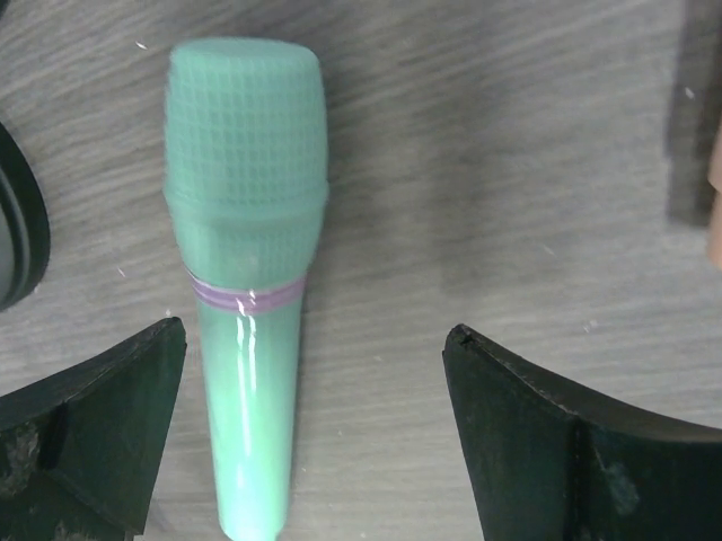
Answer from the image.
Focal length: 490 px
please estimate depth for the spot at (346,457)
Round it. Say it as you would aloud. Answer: Eight inches
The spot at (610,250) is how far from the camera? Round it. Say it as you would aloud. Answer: Six inches
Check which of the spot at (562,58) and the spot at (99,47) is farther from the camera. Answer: The spot at (99,47)
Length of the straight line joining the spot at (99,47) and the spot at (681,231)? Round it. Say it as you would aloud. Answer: Seven inches
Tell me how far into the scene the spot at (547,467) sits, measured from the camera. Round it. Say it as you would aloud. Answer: Three inches
